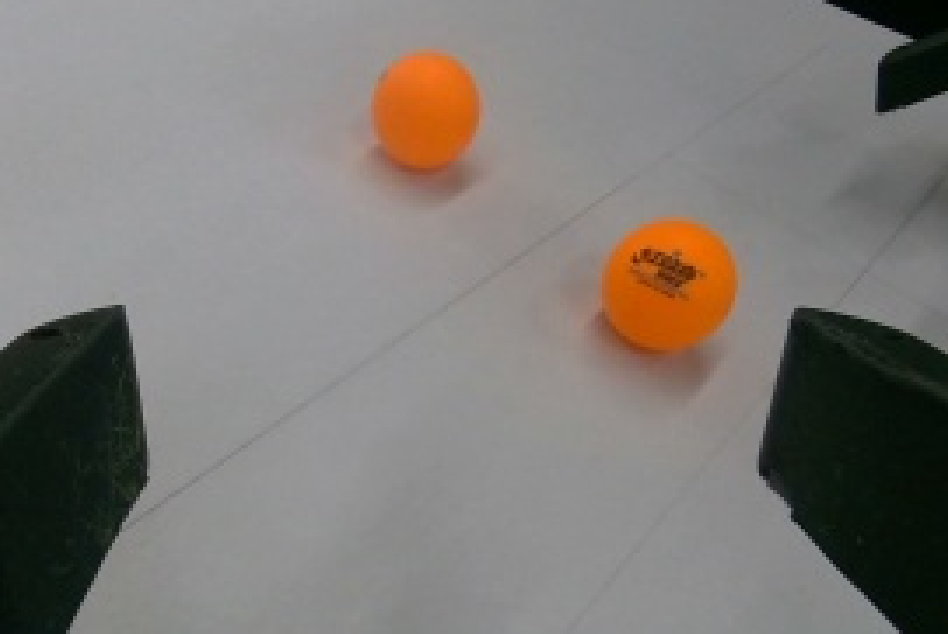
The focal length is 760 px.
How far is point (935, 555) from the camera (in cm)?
7.3
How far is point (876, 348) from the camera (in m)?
0.083
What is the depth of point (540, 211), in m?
0.286
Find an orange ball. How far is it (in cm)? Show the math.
Location: (425, 110)
Endpoints: (384, 150), (463, 71)
Size in the image = sqrt((463 - 384)**2 + (150 - 71)**2) = 112 px
Actual size ~ 3.9 cm
Depth = focal length * actual size / size in the image = 760 * 3.9 / 112 = 26.5 cm
